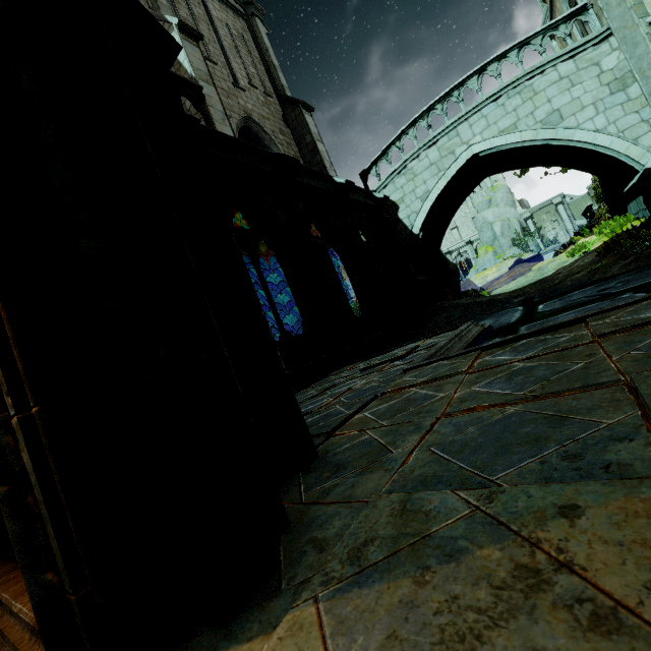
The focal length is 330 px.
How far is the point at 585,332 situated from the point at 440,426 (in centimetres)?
146

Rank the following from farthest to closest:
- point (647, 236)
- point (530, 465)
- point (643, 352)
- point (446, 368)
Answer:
point (647, 236), point (446, 368), point (643, 352), point (530, 465)

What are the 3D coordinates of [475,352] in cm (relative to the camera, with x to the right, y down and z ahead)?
(140, 25, 304)

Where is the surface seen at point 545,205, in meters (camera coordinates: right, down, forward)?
(28.14, -15.27, 41.59)

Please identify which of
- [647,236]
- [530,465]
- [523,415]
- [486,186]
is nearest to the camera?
[530,465]

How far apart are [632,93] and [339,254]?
1004 centimetres

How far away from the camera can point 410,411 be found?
84.5 inches

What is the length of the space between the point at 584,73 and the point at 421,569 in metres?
15.2

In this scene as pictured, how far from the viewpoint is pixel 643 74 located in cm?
938

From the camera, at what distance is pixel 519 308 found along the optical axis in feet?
27.1

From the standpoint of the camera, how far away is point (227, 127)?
10961mm

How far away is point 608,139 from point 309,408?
13.2 m

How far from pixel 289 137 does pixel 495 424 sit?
18.1 m

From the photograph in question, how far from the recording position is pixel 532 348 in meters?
2.44

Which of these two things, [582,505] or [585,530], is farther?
[582,505]

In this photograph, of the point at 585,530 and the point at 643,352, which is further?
the point at 643,352

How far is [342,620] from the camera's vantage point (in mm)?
681

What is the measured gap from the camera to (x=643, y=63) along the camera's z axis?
9297 mm

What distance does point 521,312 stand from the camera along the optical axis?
23.9 feet

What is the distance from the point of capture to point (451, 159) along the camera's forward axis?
12898 millimetres

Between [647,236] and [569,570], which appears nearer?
[569,570]

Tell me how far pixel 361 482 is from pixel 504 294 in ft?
40.9

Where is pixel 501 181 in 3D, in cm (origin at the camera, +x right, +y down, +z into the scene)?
(2404, -1961, 4434)
